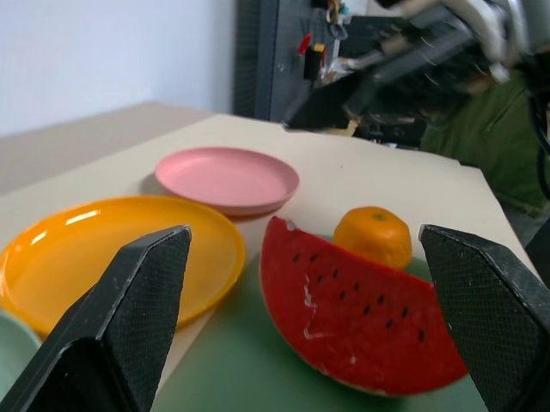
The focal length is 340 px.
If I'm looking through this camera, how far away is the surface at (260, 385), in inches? Depth: 8.2 inches.
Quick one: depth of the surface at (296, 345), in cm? Somewhere near 21.5 centimetres.
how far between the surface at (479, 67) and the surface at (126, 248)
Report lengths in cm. Looks like 18.9 centimetres.
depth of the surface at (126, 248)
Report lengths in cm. Looks like 7.6 centimetres.
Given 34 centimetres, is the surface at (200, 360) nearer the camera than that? yes
